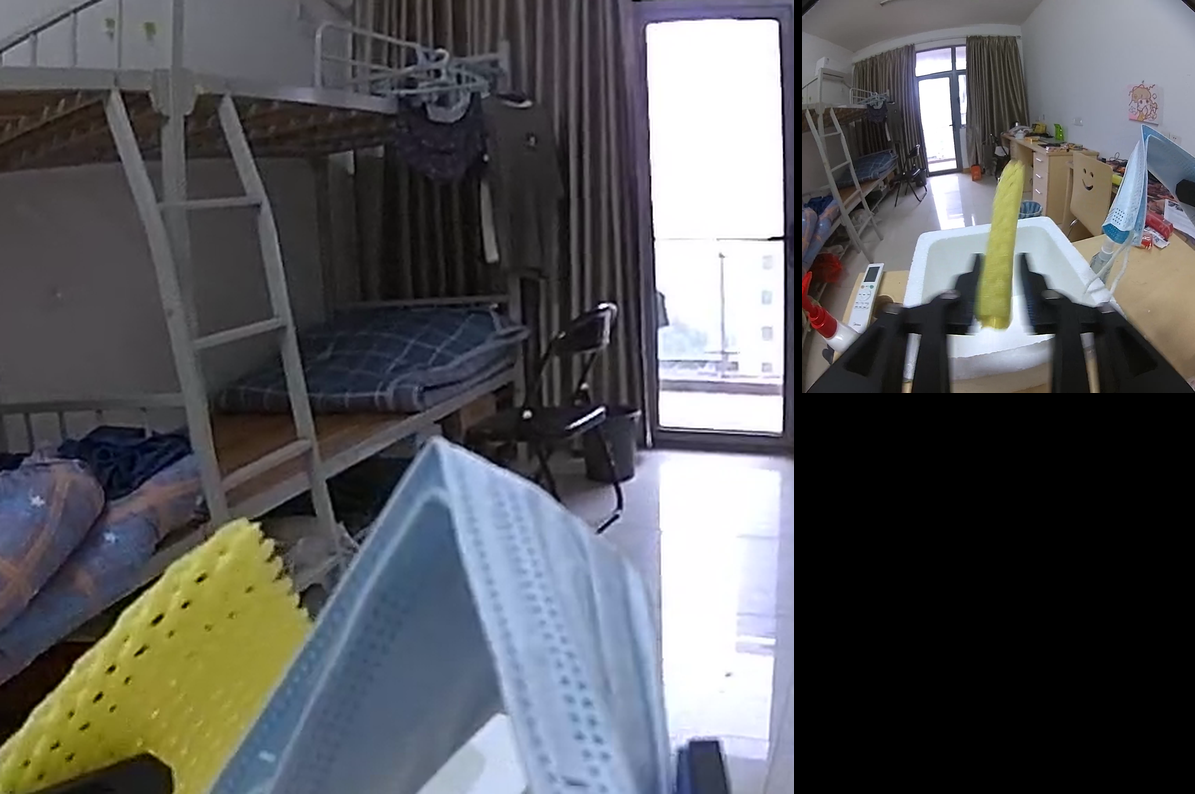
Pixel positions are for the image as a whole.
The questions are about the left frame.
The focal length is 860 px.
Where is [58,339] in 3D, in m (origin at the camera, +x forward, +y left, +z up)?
(2.739, 1.163, 0.231)

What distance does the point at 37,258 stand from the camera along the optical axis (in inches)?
104.63

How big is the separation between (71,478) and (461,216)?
252.5 cm

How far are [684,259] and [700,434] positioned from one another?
777 millimetres

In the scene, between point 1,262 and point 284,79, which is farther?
point 284,79

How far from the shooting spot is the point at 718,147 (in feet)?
10.991

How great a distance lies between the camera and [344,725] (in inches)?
5.75

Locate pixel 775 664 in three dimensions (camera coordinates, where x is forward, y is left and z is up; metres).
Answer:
(1.829, -0.901, -0.641)

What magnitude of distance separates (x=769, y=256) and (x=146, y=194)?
8.674ft

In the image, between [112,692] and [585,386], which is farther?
[585,386]

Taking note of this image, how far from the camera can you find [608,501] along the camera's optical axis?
10.056ft

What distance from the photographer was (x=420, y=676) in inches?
5.79

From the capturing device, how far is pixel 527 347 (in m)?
3.642

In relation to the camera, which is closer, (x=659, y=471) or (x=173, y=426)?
(x=173, y=426)

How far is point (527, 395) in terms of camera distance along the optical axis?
11.917 feet

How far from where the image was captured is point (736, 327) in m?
3.457

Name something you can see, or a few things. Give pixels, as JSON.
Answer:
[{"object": "blue face mask", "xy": [500, 668]}]

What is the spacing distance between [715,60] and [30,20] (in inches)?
106.27
